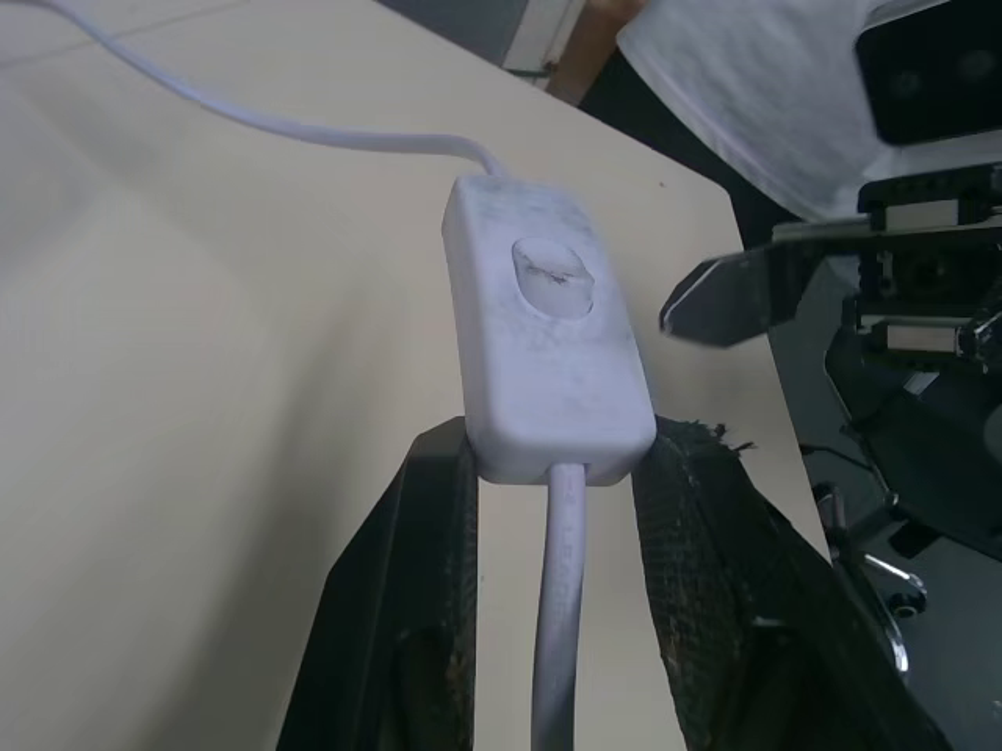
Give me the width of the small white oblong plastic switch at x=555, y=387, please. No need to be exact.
3 cm
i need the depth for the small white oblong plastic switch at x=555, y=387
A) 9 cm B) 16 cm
A
